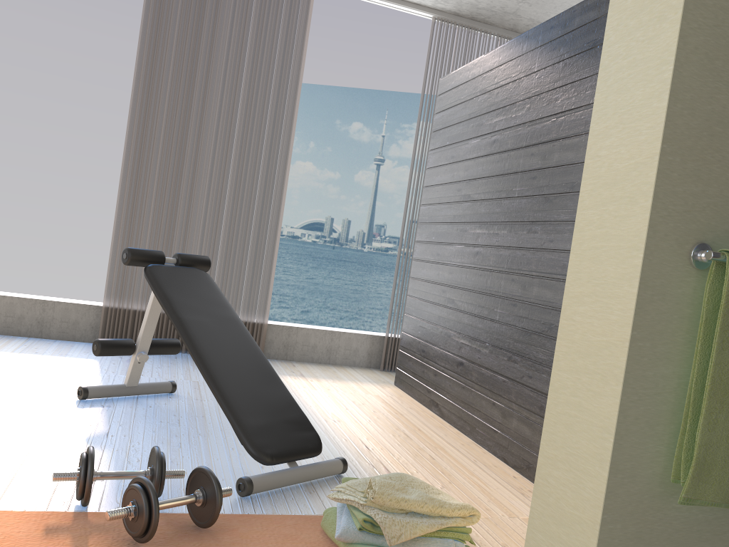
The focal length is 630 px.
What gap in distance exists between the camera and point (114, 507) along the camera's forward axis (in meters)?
1.92

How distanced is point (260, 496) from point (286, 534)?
0.28 meters

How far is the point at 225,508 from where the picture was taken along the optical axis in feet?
6.64

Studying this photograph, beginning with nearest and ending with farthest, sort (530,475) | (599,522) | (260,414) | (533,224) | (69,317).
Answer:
(599,522), (260,414), (530,475), (533,224), (69,317)

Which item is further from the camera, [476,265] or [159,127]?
[159,127]

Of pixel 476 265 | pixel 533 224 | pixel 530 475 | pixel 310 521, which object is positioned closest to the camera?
pixel 310 521

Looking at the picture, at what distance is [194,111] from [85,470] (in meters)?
3.01

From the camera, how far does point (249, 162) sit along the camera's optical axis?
4.46 meters

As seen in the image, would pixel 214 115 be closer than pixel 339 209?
Yes

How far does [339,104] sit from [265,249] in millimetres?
31495

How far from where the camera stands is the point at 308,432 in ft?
8.05

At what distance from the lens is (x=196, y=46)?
431cm

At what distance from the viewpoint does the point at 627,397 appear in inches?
41.6

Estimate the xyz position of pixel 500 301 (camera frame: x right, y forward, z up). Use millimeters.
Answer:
(684, 3186, -142)

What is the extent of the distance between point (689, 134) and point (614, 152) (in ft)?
0.43

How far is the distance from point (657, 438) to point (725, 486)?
126 mm

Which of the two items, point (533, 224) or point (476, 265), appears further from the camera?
point (476, 265)

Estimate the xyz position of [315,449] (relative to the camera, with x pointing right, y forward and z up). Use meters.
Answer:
(-0.19, 2.40, -0.67)

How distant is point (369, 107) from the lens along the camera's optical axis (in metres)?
34.3

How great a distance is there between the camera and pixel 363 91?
113 feet

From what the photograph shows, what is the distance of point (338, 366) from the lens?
4.80 metres

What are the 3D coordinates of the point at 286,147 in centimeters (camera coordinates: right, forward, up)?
(-56, 454, 90)

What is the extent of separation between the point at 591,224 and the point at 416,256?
3149 millimetres
